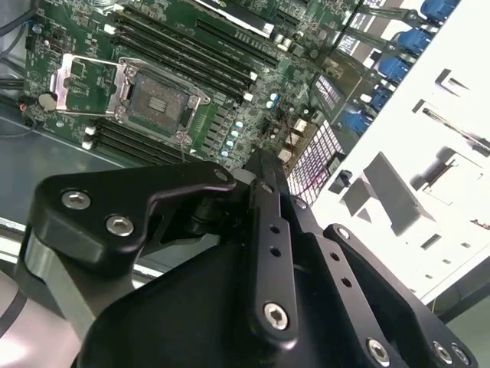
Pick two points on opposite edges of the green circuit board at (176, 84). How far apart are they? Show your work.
Real size ≈ 31.6 cm
Edge pixels: (25, 84), (311, 84)
Size in pixels = 311 - 25 = 286 px
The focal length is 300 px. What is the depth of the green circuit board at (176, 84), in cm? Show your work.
Depth = focal length * real size / size in pixels = 300 * 31.6 / 286 = 33.1 cm
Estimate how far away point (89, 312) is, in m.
0.061
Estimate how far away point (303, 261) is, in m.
0.099
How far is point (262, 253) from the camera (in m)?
0.079
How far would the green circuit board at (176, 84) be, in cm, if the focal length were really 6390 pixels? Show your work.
Depth = focal length * real size / size in pixels = 6390 * 31.6 / 286 = 706.0 cm
